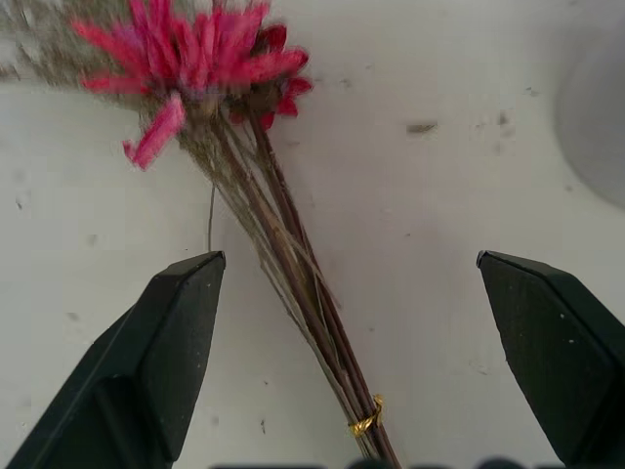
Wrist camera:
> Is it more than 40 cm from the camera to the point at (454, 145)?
no
